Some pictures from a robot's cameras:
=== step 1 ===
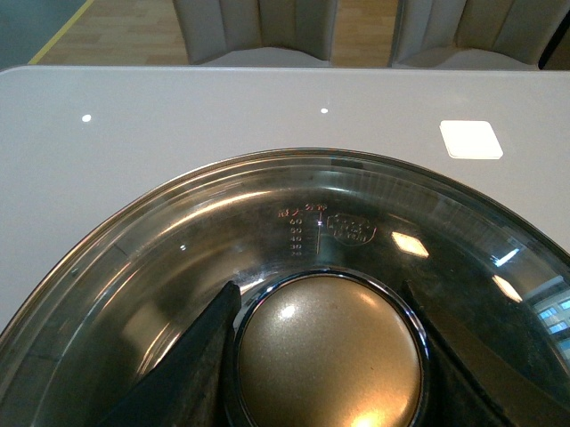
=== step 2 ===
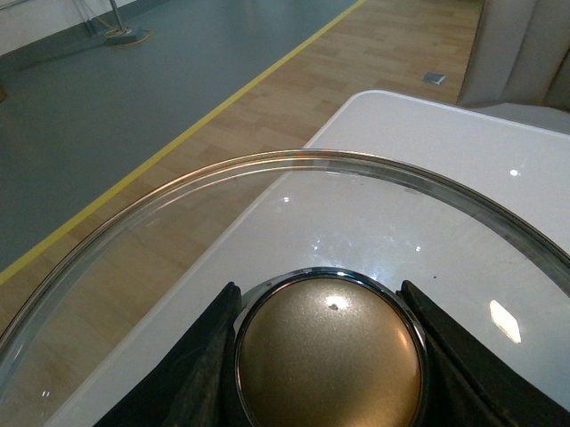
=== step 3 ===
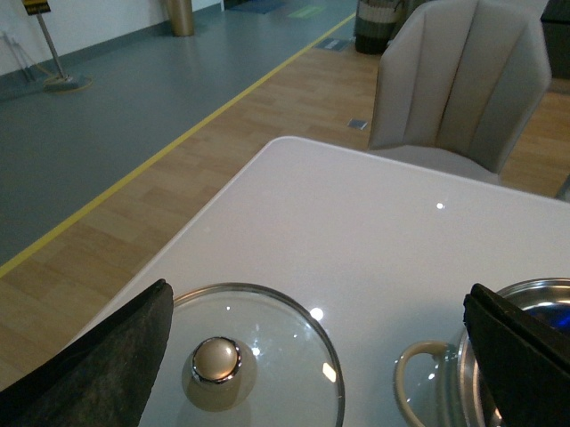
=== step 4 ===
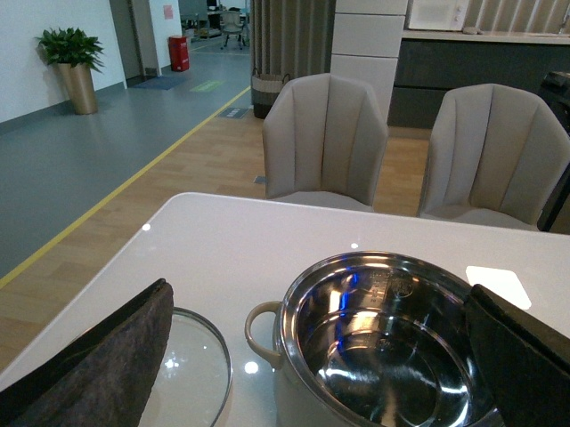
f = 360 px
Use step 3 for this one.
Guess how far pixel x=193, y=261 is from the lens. It's roughly 494 mm from the lens.
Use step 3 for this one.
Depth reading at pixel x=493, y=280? Depth: 473 mm.
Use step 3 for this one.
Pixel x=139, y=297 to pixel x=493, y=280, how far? roughly 502 mm
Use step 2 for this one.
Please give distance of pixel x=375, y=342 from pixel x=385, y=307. The distance is about 9 mm.
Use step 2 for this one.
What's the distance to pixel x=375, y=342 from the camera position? Maybe 76 mm.
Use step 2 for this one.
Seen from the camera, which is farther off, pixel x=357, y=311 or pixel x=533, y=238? Pixel x=533, y=238 is farther.
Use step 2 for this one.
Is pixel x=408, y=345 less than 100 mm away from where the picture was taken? yes
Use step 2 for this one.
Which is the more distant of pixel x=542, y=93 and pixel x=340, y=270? I'd go with pixel x=542, y=93.
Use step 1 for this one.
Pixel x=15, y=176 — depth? It's roughly 403 mm from the lens.
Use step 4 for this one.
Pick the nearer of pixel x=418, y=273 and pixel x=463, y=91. Should be pixel x=418, y=273.
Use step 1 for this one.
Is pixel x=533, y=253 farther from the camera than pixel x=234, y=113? no
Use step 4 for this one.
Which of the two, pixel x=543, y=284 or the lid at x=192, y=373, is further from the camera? It's pixel x=543, y=284.
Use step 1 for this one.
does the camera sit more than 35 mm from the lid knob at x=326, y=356 yes
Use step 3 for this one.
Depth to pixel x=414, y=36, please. 1101 mm, roughly.
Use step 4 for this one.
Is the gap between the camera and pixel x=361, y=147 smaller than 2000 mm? yes
